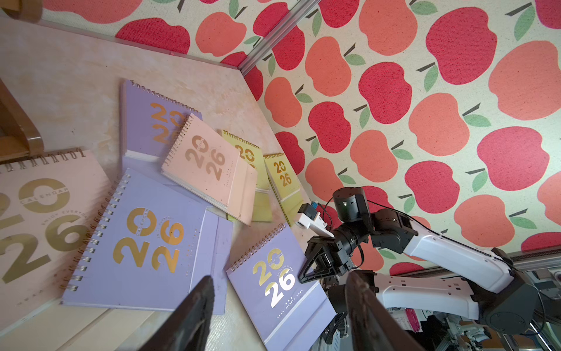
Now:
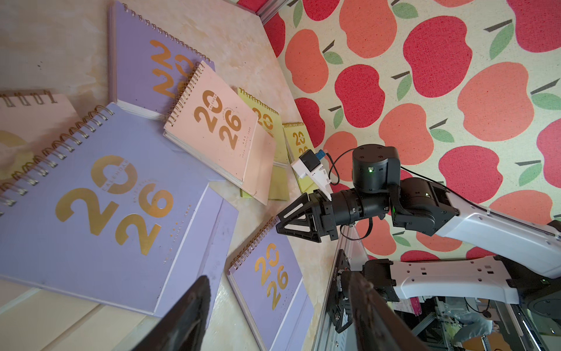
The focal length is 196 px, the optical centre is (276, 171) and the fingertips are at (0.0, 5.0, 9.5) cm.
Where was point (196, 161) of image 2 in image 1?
[188, 192]
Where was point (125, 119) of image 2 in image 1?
[133, 164]
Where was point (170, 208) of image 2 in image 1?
[183, 236]
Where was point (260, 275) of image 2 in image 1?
[258, 277]
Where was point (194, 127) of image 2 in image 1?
[185, 165]
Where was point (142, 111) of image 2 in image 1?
[144, 156]
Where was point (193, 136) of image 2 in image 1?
[184, 172]
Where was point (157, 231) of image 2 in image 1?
[177, 254]
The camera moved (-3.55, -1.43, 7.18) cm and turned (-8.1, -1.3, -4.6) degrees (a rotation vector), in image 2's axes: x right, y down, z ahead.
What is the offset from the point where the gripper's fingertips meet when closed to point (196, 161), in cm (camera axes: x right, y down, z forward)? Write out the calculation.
Match in image 1: (188, 192)
Lens distortion: small
Without the rotation = (188, 192) rotated by (8.1, 1.3, 4.6) degrees = (193, 157)
Disparity in y = 157 - 161 = -4 px, too small to triangulate
Depth by eye ≈ 29.0 cm
Right of the camera = (x - centre x) · depth / focal length = (196 - 276) · 29.0 / 196 = -11.8 cm
Down from the camera = (y - centre y) · depth / focal length = (161 - 171) · 29.0 / 196 = -1.5 cm
Offset = (right, down, depth) - fingertips = (-11.8, -1.5, 29.0) - (0.0, 5.0, 9.5) = (-11.8, -6.5, 19.5) cm
Between the fingers? no
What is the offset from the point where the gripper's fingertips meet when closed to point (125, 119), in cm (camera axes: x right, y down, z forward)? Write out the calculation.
Match in image 1: (133, 164)
Lens distortion: small
Without the rotation = (133, 164) rotated by (8.1, 1.3, 4.6) degrees = (139, 125)
Disparity in x = 139 - 125 = 14 px
Pixels from centre = 139 - 276 = -137 px
Depth = (focal length · move right - pixels from centre · move ahead) / disparity = (196 · (-3.55) - (-137) · 7.18) / 14 = (-695.8 - (-983.66)) / 14 = 287.86 / 14 = 20.6 cm
Right of the camera ≈ -16.0 cm
Down from the camera ≈ -5.2 cm
Offset = (right, down, depth) - fingertips = (-16.0, -5.2, 20.6) - (0.0, 5.0, 9.5) = (-16.0, -10.2, 11.1) cm
Between the fingers? no
